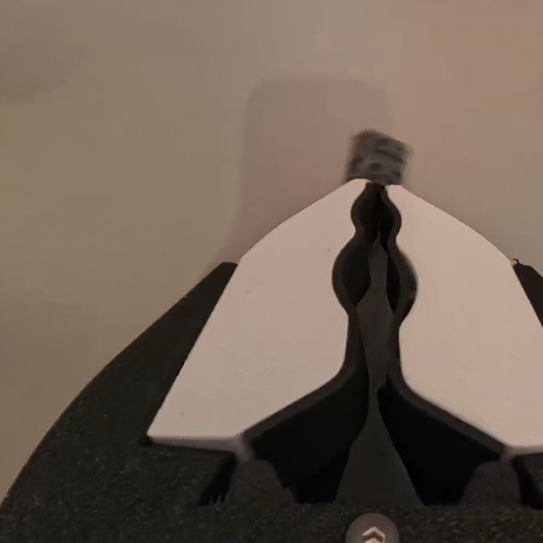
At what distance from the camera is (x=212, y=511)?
0.058 m

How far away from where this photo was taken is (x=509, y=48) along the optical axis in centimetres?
13.5

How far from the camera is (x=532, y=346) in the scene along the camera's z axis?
0.231 ft

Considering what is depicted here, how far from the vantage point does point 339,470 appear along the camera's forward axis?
0.469ft

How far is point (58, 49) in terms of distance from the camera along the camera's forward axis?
171mm

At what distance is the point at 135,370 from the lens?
82 millimetres

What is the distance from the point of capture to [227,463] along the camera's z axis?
6.7 centimetres

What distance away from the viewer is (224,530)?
0.056 m
